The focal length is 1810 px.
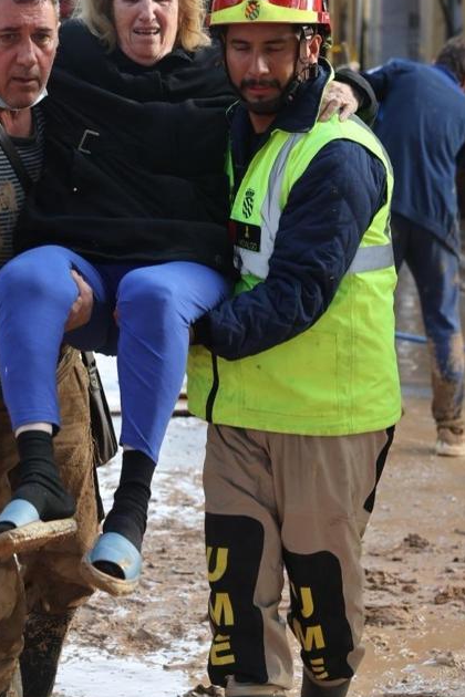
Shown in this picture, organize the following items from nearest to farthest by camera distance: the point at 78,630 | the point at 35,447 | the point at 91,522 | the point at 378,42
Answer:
1. the point at 35,447
2. the point at 91,522
3. the point at 78,630
4. the point at 378,42

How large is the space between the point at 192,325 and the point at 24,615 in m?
0.78

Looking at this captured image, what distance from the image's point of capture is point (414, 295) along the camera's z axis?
44.7 feet

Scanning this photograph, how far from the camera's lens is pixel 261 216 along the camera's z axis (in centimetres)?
395

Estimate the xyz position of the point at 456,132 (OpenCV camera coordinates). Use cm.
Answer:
(103, -99, 832)

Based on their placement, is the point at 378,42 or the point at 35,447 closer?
the point at 35,447

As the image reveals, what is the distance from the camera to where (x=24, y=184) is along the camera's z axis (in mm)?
4052

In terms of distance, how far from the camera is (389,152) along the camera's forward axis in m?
8.20

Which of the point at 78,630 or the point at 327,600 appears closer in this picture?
the point at 327,600

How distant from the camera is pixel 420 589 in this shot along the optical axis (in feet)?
20.4

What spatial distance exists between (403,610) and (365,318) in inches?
85.0

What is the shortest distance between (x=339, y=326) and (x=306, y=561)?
1.72 feet

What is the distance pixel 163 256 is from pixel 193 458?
433 cm

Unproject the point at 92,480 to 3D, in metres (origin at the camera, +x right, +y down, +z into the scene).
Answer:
(-0.34, 0.32, 4.43)

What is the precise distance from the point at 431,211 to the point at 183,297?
4564 millimetres

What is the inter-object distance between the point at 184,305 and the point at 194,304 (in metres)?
0.04

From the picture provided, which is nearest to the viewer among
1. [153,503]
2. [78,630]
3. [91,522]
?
[91,522]

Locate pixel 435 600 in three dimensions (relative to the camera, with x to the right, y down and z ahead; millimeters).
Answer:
(673, 835, 6055)

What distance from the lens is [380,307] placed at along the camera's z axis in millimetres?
4055

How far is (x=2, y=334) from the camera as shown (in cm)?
371

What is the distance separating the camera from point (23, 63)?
12.8ft

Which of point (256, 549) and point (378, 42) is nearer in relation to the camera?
point (256, 549)

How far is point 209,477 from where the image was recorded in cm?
406
